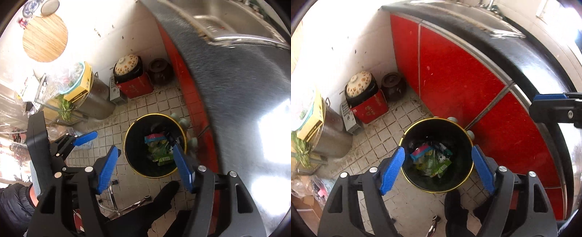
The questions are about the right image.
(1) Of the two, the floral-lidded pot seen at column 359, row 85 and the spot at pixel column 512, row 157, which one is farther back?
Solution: That would be the floral-lidded pot seen at column 359, row 85.
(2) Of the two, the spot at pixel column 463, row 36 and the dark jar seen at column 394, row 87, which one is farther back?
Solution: That would be the dark jar seen at column 394, row 87.
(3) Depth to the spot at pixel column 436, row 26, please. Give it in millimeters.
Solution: Roughly 252 millimeters from the viewpoint.
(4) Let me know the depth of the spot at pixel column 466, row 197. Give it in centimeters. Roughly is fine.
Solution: 68 centimeters or so.
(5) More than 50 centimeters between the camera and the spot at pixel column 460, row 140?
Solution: no
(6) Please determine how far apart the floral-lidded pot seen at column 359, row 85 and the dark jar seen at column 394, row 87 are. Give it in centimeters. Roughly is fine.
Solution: I get 27 centimeters.
